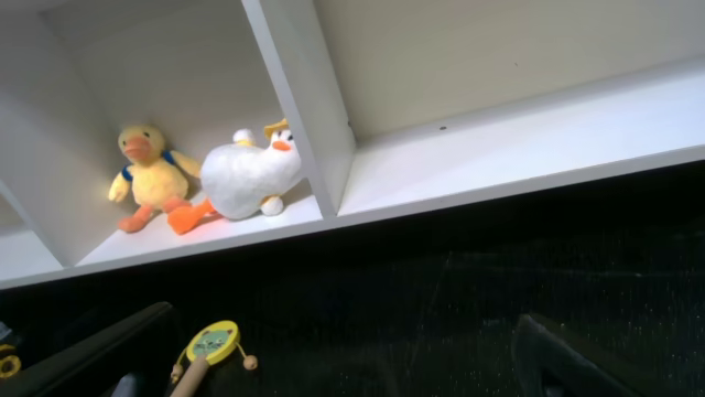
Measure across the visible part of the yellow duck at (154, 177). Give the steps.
Real span ≈ 11.4 cm
Edge pixels: (146, 223), (162, 135)
Span in the image = sqrt((162 - 146)^2 + (223 - 135)^2) = 89 px
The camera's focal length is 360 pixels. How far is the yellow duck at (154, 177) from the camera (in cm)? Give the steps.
Depth = focal length * real span / span in the image = 360 * 11.4 / 89 = 46.1 cm
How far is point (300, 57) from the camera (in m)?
0.32
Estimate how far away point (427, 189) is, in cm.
31.9
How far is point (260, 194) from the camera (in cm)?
35.2
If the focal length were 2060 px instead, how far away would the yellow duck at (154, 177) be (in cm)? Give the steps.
Depth = focal length * real span / span in the image = 2060 * 11.4 / 89 = 263.9 cm
